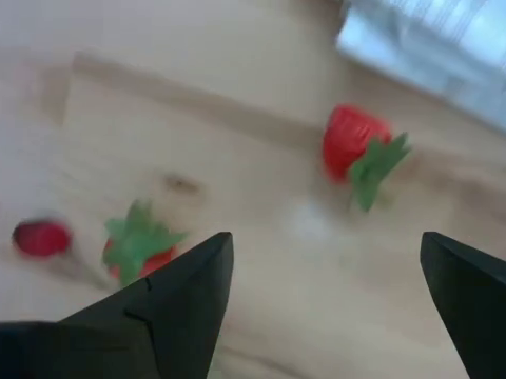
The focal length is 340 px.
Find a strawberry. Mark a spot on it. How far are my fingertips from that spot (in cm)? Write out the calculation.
Where the fingertips would meet: at (336, 246), depth ≈ 10.9 cm
Strawberry: at (42, 237), depth ≈ 17.1 cm
Forward = object depth - fingertip depth = 17.1 - 10.9 = 6.2 cm
Right of the fingertips ≈ -14.3 cm
Down from the fingertips ≈ 0.6 cm
Straight-line distance = √(forward² + right² + down²) = √(6.2² + (-14.3)² + 0.6²) = 15.6 cm
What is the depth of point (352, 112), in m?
0.147
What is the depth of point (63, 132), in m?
0.175
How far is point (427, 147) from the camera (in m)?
0.158
